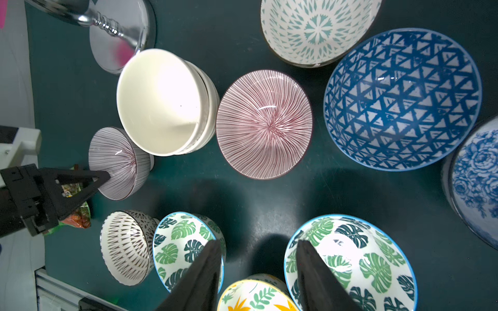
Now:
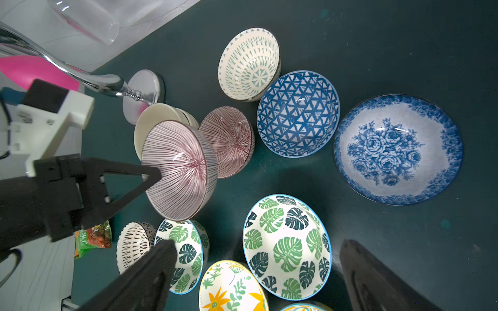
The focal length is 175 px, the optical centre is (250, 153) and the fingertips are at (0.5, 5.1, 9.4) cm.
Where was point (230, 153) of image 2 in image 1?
[261, 137]
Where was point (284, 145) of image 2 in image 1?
[351, 142]
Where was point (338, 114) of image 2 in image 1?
[473, 116]
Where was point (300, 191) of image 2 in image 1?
[355, 203]
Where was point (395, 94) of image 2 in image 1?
out of view
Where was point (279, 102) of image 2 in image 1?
[352, 75]
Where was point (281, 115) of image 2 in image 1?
[349, 95]
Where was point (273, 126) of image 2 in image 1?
[337, 111]
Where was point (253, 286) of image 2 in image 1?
[281, 299]
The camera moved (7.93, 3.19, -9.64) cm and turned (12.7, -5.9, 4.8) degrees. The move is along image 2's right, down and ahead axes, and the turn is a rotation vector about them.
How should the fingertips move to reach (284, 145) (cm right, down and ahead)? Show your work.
Same point in image 1: (351, 142)
Lens distortion: small
Without the rotation = (351, 142) rotated by (-12.7, 5.9, -4.8) degrees = (378, 172)
Disparity in x = 378 - 284 = 94 px
Pixels from centre = 378 - 250 = 128 px
Depth = (focal length · move right - pixels from centre · move ahead) / disparity = (175 · 7.93 - 128 · (-9.64)) / 94 = (1387.75 - (-1233.92)) / 94 = 2621.67 / 94 = 27.9 cm
Right of the camera = (x - centre x) · depth / focal length = (284 - 250) · 27.9 / 175 = 5.4 cm
Down from the camera = (y - centre y) · depth / focal length = (145 - 153) · 27.9 / 175 = -1.3 cm
From the fingertips = (right, down, depth) - fingertips = (5.4, -1.3, 27.9) - (0.5, 5.1, 9.4) = (4.9, -6.4, 18.5) cm
Between the fingers? no
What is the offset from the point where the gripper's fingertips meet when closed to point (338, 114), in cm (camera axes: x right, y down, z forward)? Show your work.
Same point in image 1: (473, 116)
Lens distortion: small
Without the rotation = (473, 116) rotated by (-12.7, 5.9, -4.8) degrees = (514, 131)
Disparity in x = 514 - 338 = 176 px
Pixels from centre = 514 - 250 = 264 px
Depth = (focal length · move right - pixels from centre · move ahead) / disparity = (175 · 7.93 - 264 · (-9.64)) / 176 = (1387.75 - (-2544.96)) / 176 = 3932.71 / 176 = 22.3 cm
Right of the camera ≈ 11.1 cm
Down from the camera ≈ -4.6 cm
From the fingertips = (right, down, depth) - fingertips = (11.1, -4.6, 22.3) - (0.5, 5.1, 9.4) = (10.6, -9.7, 12.9) cm
Between the fingers? no
